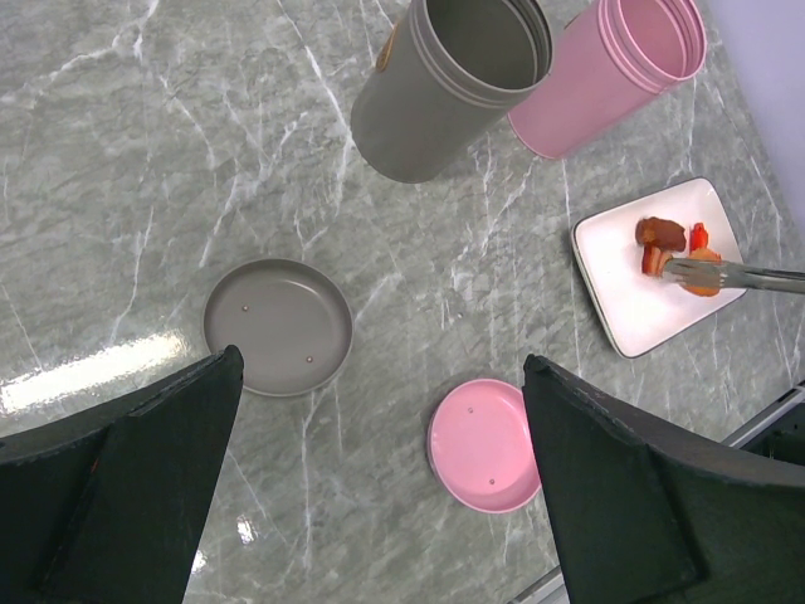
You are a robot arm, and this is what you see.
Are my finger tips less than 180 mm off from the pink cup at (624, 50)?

no

